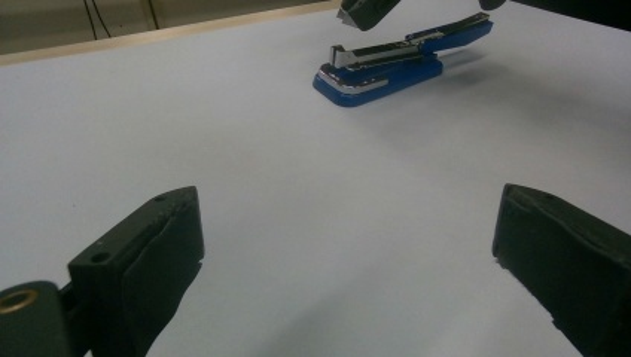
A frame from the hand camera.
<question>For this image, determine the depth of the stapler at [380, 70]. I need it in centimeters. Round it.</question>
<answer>around 29 centimeters</answer>
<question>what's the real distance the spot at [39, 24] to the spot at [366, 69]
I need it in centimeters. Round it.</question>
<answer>around 132 centimeters</answer>
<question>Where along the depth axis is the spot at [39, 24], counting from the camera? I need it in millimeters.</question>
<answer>around 1074 millimeters</answer>
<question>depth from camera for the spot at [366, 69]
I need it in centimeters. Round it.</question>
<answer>around 29 centimeters</answer>
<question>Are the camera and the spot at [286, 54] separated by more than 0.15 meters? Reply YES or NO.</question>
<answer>YES</answer>
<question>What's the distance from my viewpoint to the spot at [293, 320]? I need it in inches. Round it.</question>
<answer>around 6 inches</answer>
